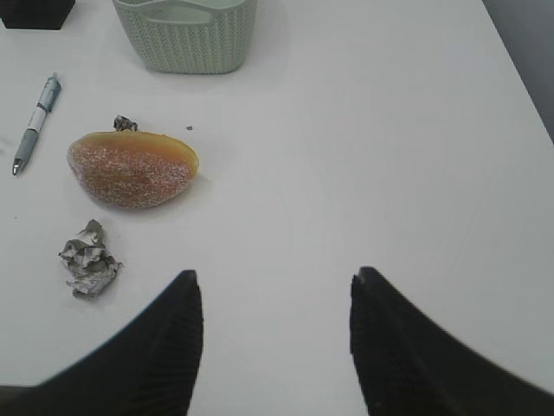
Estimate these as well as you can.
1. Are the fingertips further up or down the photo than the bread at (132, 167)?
The fingertips are further down in the photo.
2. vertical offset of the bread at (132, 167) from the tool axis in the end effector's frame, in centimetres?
Shift 5.4 cm down.
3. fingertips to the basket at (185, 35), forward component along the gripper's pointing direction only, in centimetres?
38.5 cm ahead.
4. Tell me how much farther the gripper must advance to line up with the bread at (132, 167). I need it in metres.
0.232 m from the fingertips.
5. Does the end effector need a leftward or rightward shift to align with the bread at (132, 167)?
For the bread at (132, 167), it's left.
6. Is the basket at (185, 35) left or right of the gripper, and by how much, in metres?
Should be 0.087 m to the left.
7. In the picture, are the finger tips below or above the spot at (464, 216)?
In the picture, the finger tips are below the spot at (464, 216).
